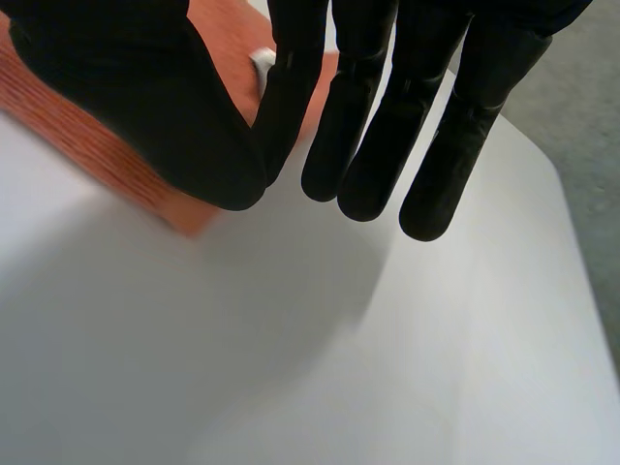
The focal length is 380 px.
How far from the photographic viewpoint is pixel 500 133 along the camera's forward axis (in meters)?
0.50

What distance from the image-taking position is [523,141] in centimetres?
54.9

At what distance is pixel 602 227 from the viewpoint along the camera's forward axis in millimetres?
595

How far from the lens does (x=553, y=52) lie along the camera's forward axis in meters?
0.51

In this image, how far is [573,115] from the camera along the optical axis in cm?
53.8

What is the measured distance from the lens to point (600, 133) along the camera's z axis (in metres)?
0.54

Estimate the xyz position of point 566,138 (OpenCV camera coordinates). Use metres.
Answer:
(0.382, -0.134, 0.556)

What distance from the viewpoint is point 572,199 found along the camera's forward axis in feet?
1.95

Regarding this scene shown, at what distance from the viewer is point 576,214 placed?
1.976 feet

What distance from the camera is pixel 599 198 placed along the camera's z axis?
0.58m
